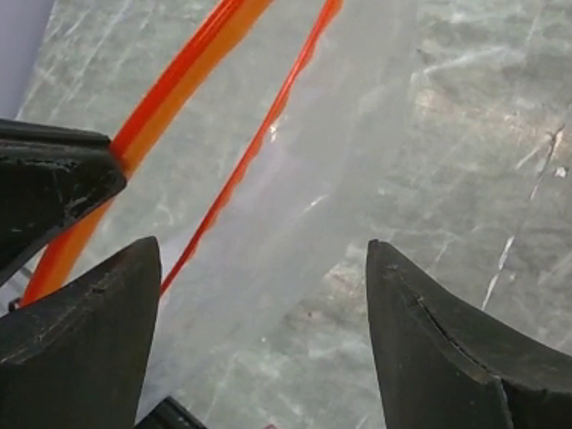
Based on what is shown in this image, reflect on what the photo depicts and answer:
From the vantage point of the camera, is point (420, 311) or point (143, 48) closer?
point (420, 311)

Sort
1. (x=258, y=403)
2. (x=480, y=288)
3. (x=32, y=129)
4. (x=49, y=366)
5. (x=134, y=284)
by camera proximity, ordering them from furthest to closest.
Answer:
1. (x=258, y=403)
2. (x=480, y=288)
3. (x=32, y=129)
4. (x=134, y=284)
5. (x=49, y=366)

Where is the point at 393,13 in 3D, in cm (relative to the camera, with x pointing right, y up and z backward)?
(6.9, 13.0, -38.2)

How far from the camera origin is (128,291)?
0.395 ft

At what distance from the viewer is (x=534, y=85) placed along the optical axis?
0.330m

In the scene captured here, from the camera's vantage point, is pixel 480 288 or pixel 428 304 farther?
pixel 480 288

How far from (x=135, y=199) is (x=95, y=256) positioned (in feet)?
0.222

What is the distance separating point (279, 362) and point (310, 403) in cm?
3.4

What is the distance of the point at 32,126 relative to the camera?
0.154m

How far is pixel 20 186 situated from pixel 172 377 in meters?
0.345

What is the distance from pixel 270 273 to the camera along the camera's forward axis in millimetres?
417

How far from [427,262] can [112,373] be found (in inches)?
10.70

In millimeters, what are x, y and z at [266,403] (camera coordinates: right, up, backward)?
(-14, -128, -415)

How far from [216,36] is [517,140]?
0.234 meters

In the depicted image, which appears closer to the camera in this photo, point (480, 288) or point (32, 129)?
point (32, 129)

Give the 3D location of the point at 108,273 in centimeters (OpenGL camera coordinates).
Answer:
(-3.4, -1.1, -11.7)

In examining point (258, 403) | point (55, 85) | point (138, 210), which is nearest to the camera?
point (258, 403)

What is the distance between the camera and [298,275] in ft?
1.330

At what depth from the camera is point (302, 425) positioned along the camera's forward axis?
0.397m

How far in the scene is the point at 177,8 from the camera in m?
0.496

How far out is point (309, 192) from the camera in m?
0.404

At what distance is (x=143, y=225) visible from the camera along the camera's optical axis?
1.629 feet

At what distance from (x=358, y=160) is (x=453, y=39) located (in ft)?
0.307
